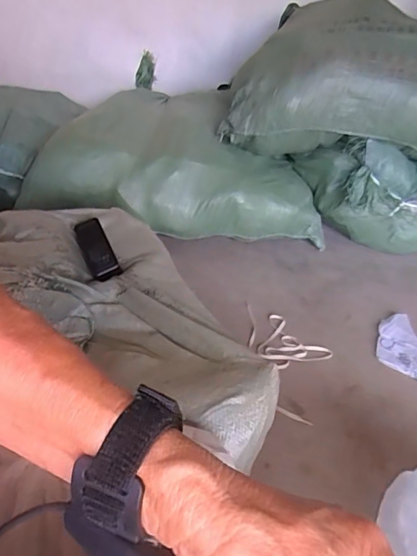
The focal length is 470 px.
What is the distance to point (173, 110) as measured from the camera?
5.567 feet

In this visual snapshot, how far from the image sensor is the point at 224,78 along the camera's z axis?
2125 millimetres

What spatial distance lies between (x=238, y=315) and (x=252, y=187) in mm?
416

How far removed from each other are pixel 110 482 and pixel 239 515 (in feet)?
0.19

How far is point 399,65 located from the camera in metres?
1.25

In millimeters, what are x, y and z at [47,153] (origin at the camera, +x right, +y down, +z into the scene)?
(-496, -387, 1396)

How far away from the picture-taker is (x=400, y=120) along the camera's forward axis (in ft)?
4.19

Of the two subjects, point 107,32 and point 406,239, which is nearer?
point 406,239

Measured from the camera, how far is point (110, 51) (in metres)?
2.09

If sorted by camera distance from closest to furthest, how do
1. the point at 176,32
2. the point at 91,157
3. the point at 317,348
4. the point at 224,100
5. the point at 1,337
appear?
the point at 1,337 → the point at 317,348 → the point at 91,157 → the point at 224,100 → the point at 176,32

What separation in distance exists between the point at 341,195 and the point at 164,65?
1.20 m

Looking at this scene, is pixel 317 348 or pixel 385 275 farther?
pixel 385 275

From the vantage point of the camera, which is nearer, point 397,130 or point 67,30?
point 397,130

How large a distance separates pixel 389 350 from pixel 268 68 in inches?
33.53

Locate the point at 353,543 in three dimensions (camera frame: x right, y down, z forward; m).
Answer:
(0.059, 0.106, 0.205)

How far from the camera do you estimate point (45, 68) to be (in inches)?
85.95

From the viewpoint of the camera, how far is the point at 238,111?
135.3 cm

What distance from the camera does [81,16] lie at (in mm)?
2024

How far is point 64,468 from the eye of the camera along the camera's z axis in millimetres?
241

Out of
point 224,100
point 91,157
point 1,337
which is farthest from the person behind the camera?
point 224,100

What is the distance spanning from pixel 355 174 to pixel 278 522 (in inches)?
48.18

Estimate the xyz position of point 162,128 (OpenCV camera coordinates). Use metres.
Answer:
(-0.160, -0.528, 1.572)

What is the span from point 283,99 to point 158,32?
102.6 cm
